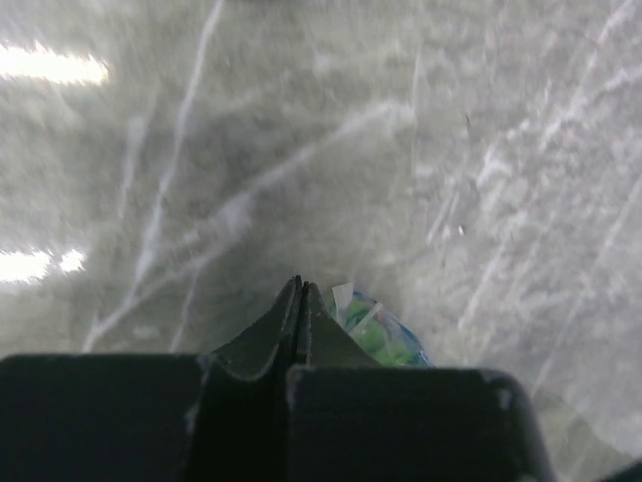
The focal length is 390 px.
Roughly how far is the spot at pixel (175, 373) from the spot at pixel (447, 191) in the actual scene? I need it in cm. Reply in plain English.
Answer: Close to 18.4 centimetres.
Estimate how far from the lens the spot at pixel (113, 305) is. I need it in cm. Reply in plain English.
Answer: The spot at pixel (113, 305) sits about 14.0 centimetres away.
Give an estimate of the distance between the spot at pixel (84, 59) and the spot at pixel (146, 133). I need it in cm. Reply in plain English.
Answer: Looks like 2.6 centimetres.
